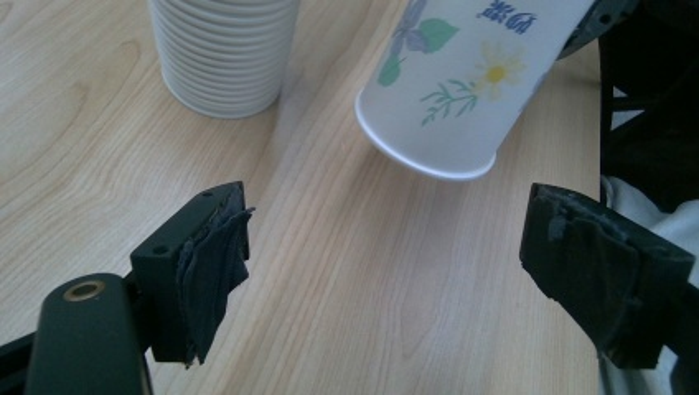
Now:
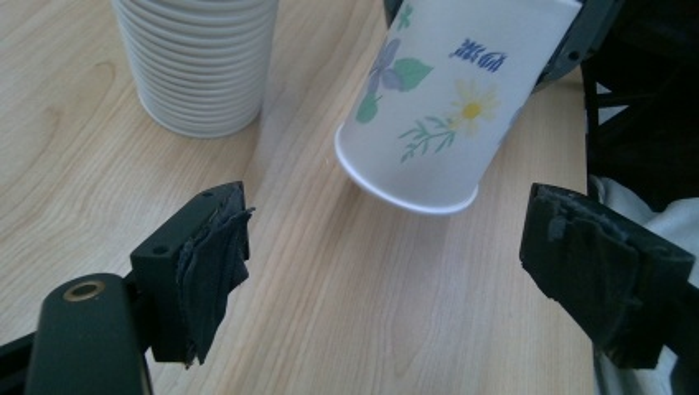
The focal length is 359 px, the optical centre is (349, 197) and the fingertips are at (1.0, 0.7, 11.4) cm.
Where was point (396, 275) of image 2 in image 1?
[407, 260]
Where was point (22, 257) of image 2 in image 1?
[50, 223]
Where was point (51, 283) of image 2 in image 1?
[76, 251]
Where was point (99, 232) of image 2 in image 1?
[122, 204]
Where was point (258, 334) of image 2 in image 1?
[272, 308]
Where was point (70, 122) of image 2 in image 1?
[96, 97]
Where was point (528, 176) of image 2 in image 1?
[541, 172]
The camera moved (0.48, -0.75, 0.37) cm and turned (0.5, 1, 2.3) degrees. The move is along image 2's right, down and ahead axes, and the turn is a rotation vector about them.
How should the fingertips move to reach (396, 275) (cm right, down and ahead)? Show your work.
Same point in image 1: (407, 260)
Lens distortion: small
Without the rotation = (407, 260) rotated by (-0.5, -1, -2.3) degrees = (403, 261)
Shift in y = 261 - 275 = -14 px
Pixels from centre = 261 - 197 = 64 px
Depth = (focal length × move down - pixels from centre × move ahead) / shift = (359 × (-0.75) - 64 × 0.37) / (-14) = (-269.25 - 23.68) / (-14) = -292.93 / (-14) = 20.9 cm
Right of the camera = (x - centre x) × depth / focal length = (396 - 349) × 20.9 / 359 = 2.7 cm
Down from the camera = (y - centre y) × depth / focal length = (275 - 197) × 20.9 / 359 = 4.5 cm
Offset = (right, down, depth) - fingertips = (2.7, 4.5, 20.9) - (1.0, 0.7, 11.4) = (1.7, 3.8, 9.5) cm
Between the fingers? no
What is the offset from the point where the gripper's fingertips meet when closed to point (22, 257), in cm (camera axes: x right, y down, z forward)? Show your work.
Same point in image 1: (50, 223)
Lens distortion: small
Without the rotation = (50, 223) rotated by (-0.5, -1, -2.3) degrees = (40, 239)
Shift in x = 40 - 22 = 18 px
Pixels from centre = 40 - 349 = -309 px
Depth = (focal length × move right - pixels from centre × move ahead) / shift = (359 × 0.48 - (-309) × 0.37) / 18 = (172.32 - (-114.33)) / 18 = 286.65 / 18 = 15.9 cm
Right of the camera = (x - centre x) × depth / focal length = (22 - 349) × 15.9 / 359 = -14.5 cm
Down from the camera = (y - centre y) × depth / focal length = (257 - 197) × 15.9 / 359 = 2.7 cm
Offset = (right, down, depth) - fingertips = (-14.5, 2.7, 15.9) - (1.0, 0.7, 11.4) = (-15.5, 2.0, 4.5) cm
Between the fingers? no
